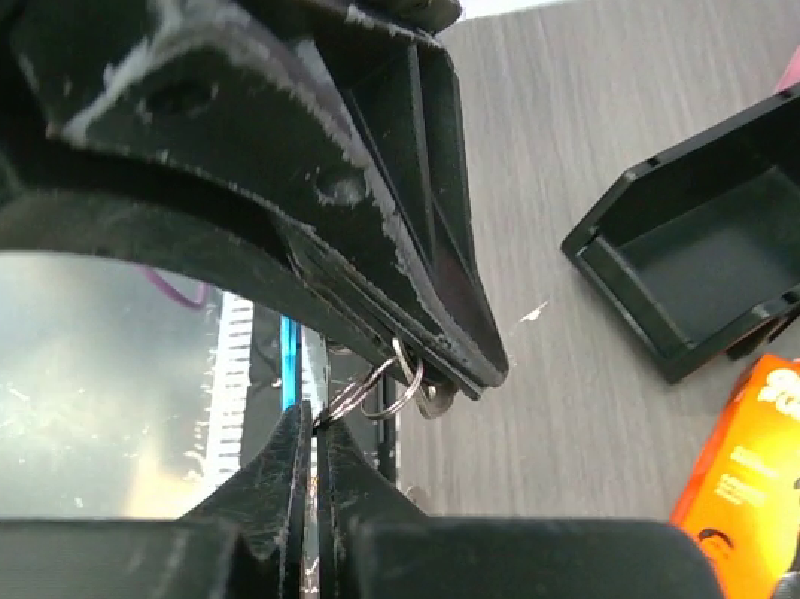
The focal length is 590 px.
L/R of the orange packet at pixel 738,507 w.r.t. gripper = right
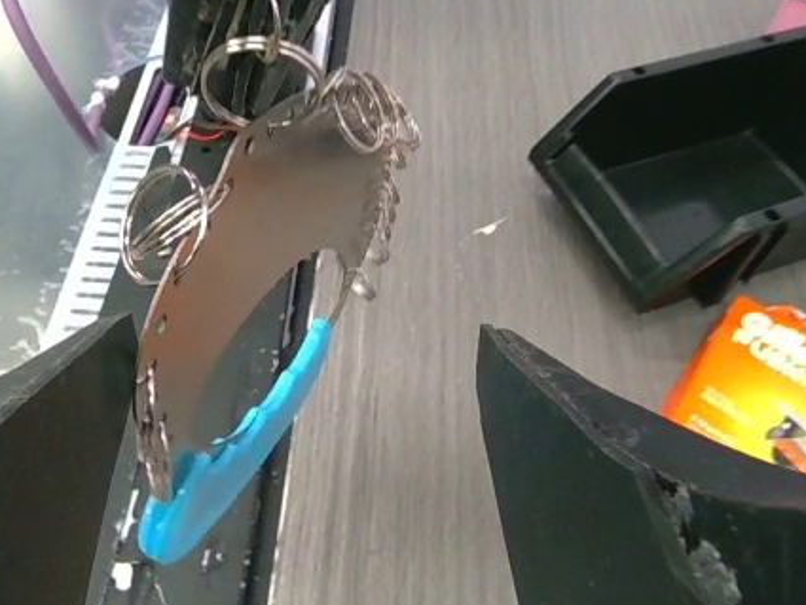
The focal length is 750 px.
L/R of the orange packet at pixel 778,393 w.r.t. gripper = right
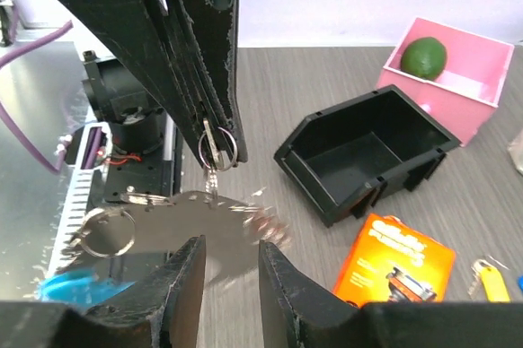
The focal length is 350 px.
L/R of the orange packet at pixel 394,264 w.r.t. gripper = right
